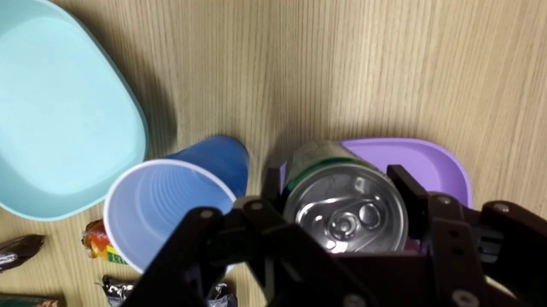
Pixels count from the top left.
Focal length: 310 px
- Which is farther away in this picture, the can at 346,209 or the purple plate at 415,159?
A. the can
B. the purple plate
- B. the purple plate
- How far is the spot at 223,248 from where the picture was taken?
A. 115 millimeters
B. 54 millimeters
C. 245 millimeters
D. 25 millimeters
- A. 115 millimeters
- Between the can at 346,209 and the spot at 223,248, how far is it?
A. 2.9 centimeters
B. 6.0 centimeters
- B. 6.0 centimeters
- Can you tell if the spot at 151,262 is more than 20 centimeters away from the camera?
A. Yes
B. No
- B. No
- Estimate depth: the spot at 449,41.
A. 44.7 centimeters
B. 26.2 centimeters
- B. 26.2 centimeters
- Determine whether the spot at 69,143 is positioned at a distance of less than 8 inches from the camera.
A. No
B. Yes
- A. No
